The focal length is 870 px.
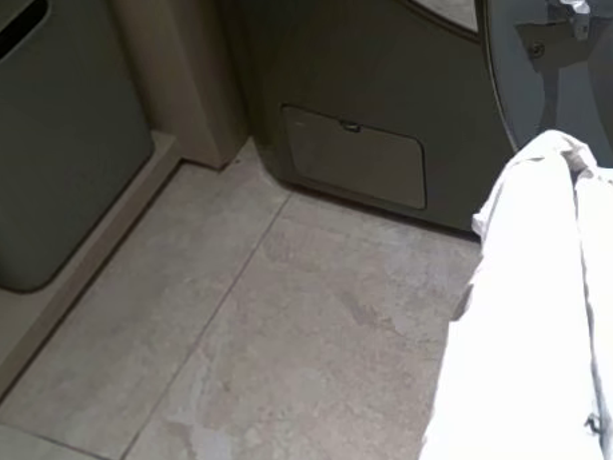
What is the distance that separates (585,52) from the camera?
1.230 feet

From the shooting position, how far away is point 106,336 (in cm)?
102.9

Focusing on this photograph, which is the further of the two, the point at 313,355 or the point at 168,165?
the point at 168,165

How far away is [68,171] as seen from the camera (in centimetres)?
97.7

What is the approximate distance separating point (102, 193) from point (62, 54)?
0.600 feet

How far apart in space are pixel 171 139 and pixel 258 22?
10.49 inches

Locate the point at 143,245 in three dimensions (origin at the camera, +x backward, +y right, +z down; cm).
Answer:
(-110.3, -18.7, 1.8)

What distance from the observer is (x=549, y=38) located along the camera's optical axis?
37.0cm

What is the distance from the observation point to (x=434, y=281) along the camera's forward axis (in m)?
0.998

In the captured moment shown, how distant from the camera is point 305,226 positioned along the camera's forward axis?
1.081 meters

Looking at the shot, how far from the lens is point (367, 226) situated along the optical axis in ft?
3.496

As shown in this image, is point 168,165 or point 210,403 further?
point 168,165

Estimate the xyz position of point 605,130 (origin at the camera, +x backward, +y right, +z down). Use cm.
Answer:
(-40.6, 14.4, -4.9)

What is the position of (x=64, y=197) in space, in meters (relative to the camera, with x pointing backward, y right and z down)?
(-0.986, -0.245, -0.035)

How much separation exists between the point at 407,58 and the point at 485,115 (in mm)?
93

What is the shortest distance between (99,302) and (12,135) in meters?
0.245

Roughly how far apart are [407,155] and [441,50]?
6.45 inches

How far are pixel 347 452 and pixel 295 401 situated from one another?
8.3 centimetres

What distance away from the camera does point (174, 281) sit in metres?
1.060

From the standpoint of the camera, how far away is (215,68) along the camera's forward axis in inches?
41.94
